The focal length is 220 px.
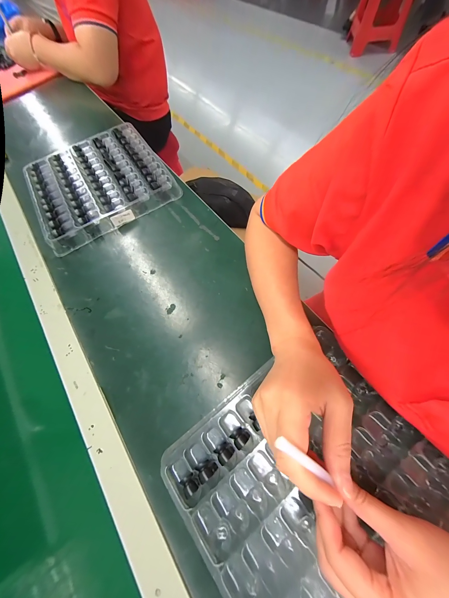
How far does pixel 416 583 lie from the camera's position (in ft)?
0.475

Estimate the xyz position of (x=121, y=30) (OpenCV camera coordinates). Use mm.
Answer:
(-304, -790, 645)

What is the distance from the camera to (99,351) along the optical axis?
320 mm

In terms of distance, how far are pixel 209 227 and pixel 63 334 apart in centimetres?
29.1

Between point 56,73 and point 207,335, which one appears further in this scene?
point 56,73

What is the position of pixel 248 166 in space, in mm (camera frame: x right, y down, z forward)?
(208, -1147, 1900)

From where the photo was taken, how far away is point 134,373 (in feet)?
0.998

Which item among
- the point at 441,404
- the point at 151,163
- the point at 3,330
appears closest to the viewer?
the point at 441,404

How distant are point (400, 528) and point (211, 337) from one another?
0.244 meters

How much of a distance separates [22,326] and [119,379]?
0.627 m

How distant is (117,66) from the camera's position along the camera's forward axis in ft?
2.198

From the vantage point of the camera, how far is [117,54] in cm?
65.9

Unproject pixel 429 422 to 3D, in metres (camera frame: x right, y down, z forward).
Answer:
(0.183, 0.110, 0.196)

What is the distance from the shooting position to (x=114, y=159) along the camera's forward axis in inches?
18.16

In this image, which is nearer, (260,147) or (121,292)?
(121,292)

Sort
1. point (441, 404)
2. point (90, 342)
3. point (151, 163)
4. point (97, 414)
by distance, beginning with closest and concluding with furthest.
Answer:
1. point (441, 404)
2. point (97, 414)
3. point (90, 342)
4. point (151, 163)

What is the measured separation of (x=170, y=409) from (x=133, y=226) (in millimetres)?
326

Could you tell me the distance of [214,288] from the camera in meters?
0.342

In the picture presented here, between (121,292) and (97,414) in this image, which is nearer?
(97,414)

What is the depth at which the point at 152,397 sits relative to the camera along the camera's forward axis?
0.293 meters

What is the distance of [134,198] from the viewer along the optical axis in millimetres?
405

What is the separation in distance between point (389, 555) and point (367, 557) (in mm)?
28

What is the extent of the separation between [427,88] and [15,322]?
0.958m
